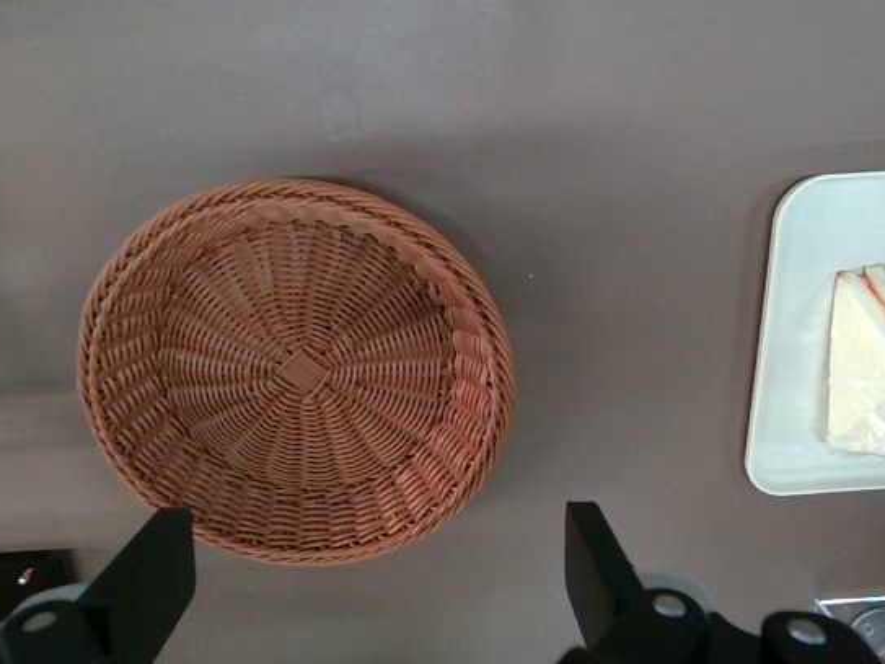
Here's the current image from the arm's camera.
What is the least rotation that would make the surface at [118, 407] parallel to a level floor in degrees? 59 deg
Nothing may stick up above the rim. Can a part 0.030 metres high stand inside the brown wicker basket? yes
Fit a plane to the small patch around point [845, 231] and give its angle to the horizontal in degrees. 0 deg
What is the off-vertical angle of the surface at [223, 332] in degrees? 87 deg
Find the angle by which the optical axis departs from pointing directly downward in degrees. 23 deg
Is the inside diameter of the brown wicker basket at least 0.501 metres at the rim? no
